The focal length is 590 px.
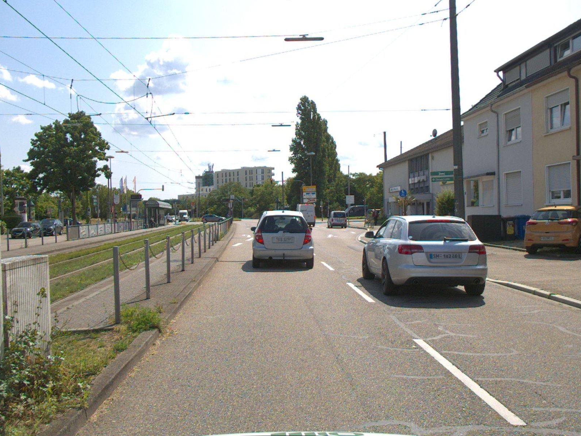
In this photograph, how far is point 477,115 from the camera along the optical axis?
108 ft

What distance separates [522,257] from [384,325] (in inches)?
480

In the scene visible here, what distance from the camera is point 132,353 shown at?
5.91 metres

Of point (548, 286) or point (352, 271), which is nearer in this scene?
point (548, 286)

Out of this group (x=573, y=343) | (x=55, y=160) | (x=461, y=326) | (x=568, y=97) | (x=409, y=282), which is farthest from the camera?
(x=55, y=160)

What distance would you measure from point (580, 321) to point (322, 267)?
8928mm

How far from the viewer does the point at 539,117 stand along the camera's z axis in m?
26.3

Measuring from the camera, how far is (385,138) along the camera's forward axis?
7890 cm

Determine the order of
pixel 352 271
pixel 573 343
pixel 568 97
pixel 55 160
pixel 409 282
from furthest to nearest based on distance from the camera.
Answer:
pixel 55 160
pixel 568 97
pixel 352 271
pixel 409 282
pixel 573 343

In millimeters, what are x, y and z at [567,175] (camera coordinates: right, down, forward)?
(11392, -1660, 24175)

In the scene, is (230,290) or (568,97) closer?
(230,290)

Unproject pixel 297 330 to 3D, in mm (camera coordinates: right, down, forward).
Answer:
(96, 1398, 7672)

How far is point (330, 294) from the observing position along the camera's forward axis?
36.0 feet

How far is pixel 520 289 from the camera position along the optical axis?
12.1m

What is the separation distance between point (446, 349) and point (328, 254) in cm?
1584

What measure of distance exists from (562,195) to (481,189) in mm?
8378

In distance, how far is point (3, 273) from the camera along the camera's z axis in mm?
4201

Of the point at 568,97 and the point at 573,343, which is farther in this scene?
the point at 568,97

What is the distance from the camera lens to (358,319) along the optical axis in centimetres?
855

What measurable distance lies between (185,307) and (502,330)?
478 cm

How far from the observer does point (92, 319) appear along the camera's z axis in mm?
7787

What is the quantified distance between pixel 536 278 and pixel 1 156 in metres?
40.5

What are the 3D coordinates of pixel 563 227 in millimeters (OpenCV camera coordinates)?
(8524, 295, 18357)
